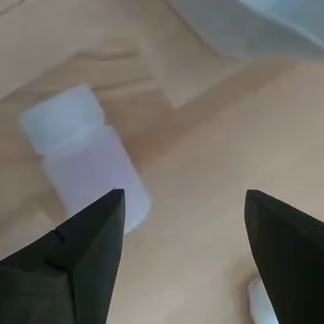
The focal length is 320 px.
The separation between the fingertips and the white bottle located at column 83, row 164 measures 2.3 inches.
